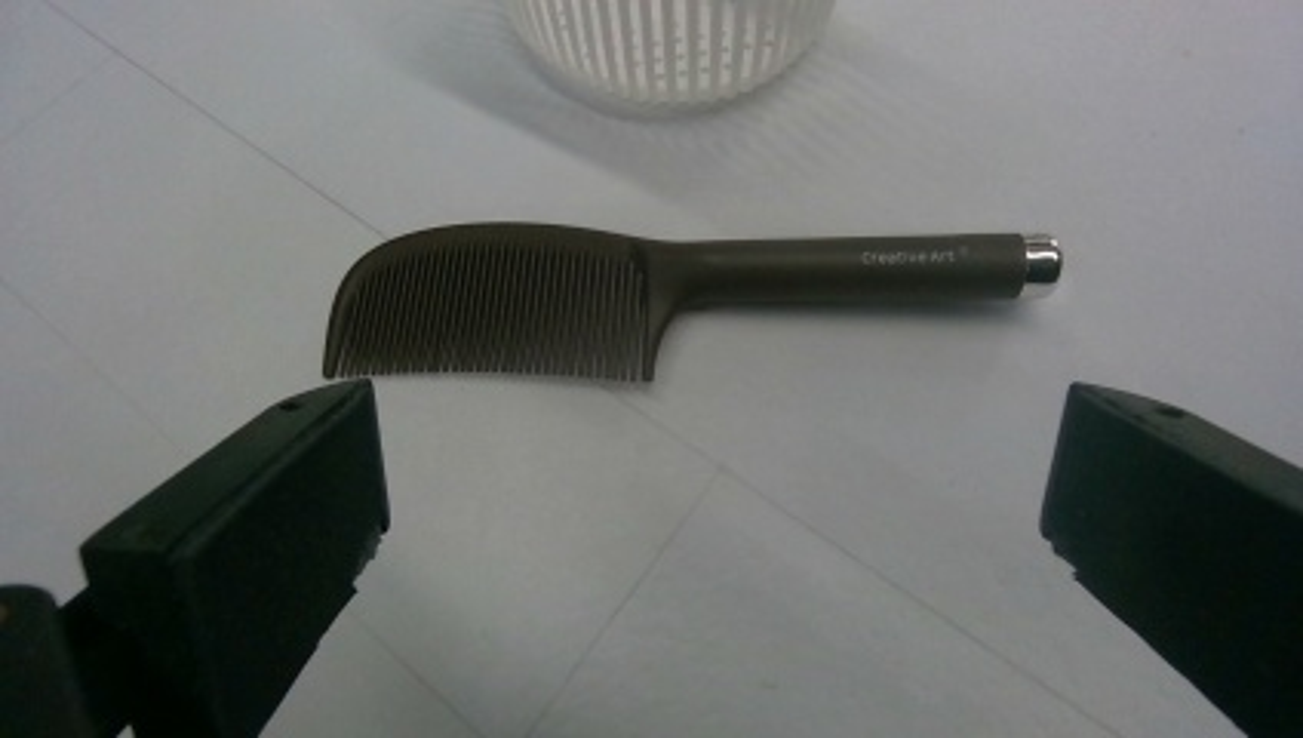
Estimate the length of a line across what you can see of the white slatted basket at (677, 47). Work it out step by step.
Physical size ≈ 9.8 cm
Edges: (533, 58), (803, 58)
Size in pixels = 803 − 533 = 270 px
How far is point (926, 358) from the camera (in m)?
0.196
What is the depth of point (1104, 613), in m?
0.166
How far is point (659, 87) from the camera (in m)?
0.224
